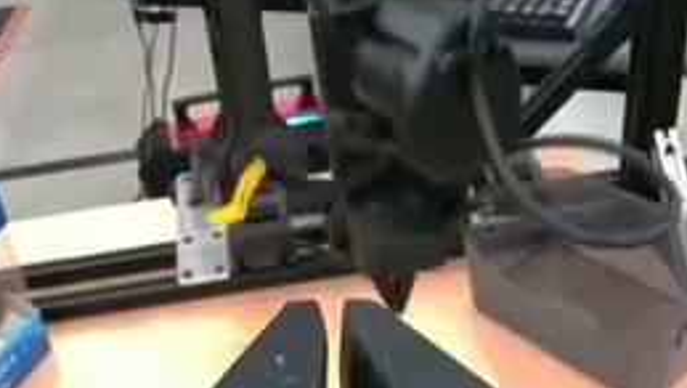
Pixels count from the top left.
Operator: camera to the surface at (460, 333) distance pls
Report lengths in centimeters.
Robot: Somewhere near 75.0 centimeters.
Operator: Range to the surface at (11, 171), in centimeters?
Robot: Around 263.3 centimeters.
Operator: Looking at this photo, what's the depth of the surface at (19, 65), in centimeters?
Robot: It's 326.8 centimeters away.
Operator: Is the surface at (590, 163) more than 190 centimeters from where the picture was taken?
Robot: no
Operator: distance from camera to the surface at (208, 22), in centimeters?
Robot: The depth is 67.9 centimeters.
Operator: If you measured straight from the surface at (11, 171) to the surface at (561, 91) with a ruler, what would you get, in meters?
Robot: 2.246 meters
